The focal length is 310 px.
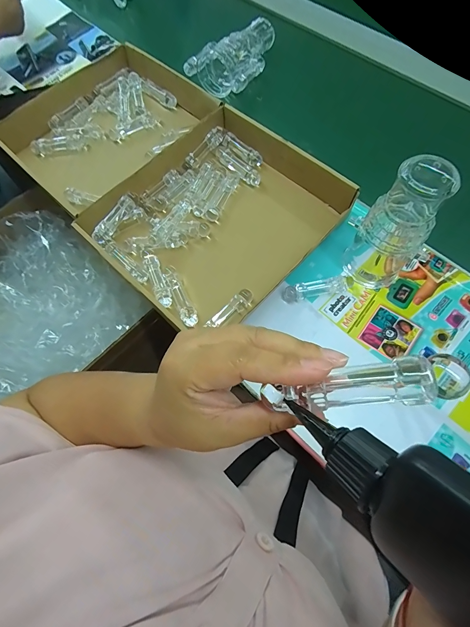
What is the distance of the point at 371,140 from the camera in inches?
22.69

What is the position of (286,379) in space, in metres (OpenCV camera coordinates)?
(0.025, 0.032, 0.150)

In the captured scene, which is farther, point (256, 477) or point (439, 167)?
point (256, 477)

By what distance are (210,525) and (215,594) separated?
0.134ft

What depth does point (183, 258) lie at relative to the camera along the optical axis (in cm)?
47.9

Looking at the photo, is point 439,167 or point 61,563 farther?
point 439,167

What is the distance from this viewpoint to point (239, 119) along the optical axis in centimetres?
51.8

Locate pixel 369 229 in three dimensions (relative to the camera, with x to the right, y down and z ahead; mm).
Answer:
(158, -99, 366)

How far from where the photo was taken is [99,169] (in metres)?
0.559

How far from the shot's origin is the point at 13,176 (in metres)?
0.773

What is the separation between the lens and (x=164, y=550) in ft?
0.665

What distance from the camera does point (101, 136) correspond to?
1.883ft

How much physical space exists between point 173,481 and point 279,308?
26.7 centimetres

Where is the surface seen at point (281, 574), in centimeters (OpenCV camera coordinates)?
(3.3, 18.5, 22.2)

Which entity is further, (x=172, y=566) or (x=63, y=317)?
(x=63, y=317)

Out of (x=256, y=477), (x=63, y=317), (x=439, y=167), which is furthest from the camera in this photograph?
(x=63, y=317)

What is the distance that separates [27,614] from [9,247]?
1.934 ft

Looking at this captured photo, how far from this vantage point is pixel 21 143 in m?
0.570

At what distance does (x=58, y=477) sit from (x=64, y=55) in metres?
0.852

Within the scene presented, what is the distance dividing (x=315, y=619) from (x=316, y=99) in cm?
75.9

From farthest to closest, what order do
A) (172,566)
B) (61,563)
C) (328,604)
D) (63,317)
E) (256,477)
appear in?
(63,317)
(256,477)
(328,604)
(172,566)
(61,563)

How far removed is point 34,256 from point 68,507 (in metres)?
0.548

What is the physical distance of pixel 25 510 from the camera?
0.186 meters
